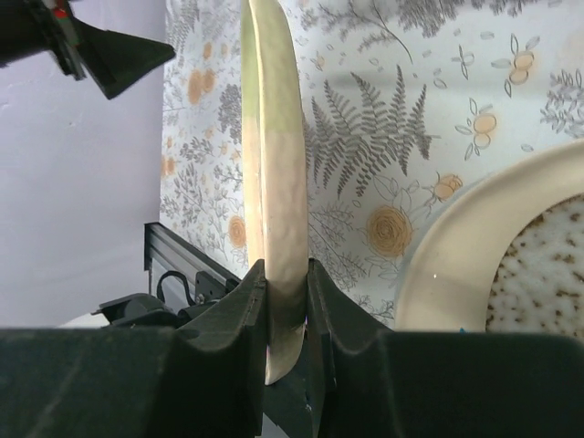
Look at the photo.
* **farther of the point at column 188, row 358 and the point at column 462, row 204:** point at column 462, row 204
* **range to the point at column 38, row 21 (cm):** 25.3
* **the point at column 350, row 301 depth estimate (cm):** 9.8
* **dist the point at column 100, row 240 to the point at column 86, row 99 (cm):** 23.6
